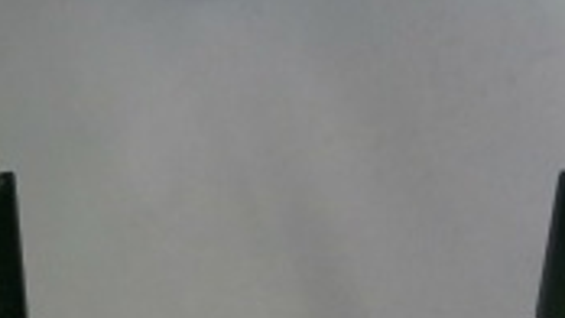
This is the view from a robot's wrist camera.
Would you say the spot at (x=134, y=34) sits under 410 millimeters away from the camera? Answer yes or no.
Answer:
yes
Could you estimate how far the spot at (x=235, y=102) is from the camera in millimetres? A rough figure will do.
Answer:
The depth is 262 millimeters.
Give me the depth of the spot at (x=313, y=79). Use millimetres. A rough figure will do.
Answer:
About 264 millimeters from the camera.
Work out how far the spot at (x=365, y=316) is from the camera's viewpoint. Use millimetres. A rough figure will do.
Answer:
256 millimeters.
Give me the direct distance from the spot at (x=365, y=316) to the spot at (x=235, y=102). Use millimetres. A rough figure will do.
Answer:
It's about 91 millimeters.
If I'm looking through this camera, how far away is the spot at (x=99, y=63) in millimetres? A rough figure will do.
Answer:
About 263 millimeters from the camera.
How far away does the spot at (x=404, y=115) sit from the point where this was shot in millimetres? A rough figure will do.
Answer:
Approximately 263 millimeters.
